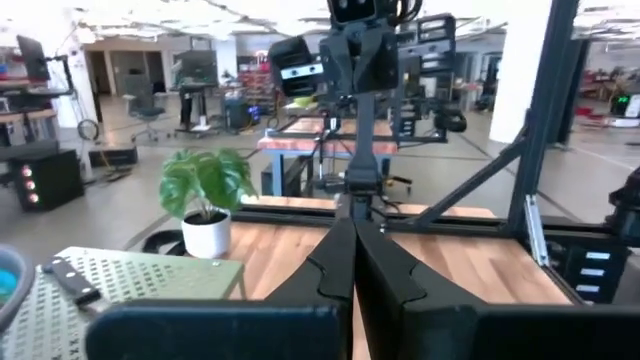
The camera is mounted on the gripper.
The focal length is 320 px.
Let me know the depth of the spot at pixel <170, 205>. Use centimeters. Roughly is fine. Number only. 56
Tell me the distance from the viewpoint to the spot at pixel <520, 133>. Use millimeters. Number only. 699
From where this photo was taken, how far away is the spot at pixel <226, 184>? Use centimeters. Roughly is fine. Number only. 58
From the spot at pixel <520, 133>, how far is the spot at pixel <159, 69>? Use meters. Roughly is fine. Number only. 5.54
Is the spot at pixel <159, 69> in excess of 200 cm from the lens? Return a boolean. true
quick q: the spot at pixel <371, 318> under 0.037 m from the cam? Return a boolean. false
